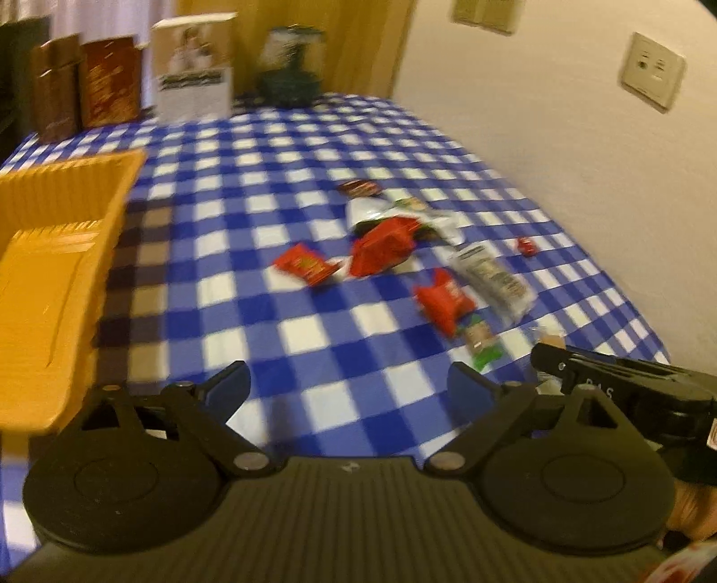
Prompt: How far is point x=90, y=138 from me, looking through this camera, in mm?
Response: Looks like 401mm.

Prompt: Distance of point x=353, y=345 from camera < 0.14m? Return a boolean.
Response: False

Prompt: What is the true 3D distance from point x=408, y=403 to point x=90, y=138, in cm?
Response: That's roughly 60.8cm.

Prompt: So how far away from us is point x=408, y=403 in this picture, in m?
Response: 0.203m.

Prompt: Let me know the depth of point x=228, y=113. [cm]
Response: 49.8cm.

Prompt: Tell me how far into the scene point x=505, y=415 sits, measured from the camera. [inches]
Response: Maybe 2.9in.

